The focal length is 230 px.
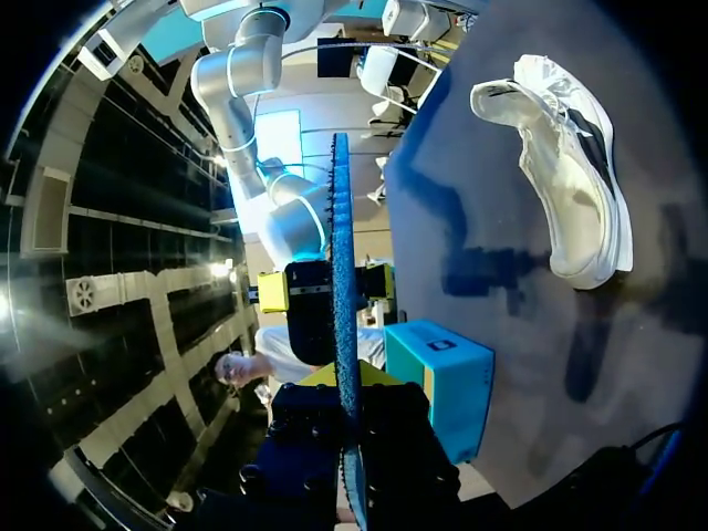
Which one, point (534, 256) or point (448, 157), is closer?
point (534, 256)

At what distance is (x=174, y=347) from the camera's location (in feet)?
10.30

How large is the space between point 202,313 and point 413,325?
4804mm

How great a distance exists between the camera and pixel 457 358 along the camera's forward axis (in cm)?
38.6

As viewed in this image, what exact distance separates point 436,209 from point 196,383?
16.322 feet

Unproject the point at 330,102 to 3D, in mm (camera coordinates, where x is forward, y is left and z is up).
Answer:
(2022, 230, 1802)

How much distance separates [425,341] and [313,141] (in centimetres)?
215.4

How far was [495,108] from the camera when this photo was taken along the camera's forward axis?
0.472 feet

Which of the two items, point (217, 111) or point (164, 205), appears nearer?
point (217, 111)

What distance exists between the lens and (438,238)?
59.2 cm

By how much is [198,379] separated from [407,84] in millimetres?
5907

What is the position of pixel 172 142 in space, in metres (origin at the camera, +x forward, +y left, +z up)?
(3.032, 3.522, 2.525)

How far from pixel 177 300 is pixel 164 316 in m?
0.47

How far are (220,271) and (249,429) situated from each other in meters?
3.85

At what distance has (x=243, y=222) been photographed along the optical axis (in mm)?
1968

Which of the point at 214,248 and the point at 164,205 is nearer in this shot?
the point at 164,205

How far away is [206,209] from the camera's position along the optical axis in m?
4.34

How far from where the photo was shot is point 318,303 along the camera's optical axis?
23.3cm

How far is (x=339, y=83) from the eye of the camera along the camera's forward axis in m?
1.99

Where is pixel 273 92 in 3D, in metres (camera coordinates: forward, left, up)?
(1.935, 0.867, 1.987)

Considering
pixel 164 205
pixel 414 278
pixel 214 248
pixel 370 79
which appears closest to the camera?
pixel 414 278

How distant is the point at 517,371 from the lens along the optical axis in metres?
0.31

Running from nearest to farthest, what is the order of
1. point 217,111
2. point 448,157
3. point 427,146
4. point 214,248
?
point 217,111 → point 448,157 → point 427,146 → point 214,248
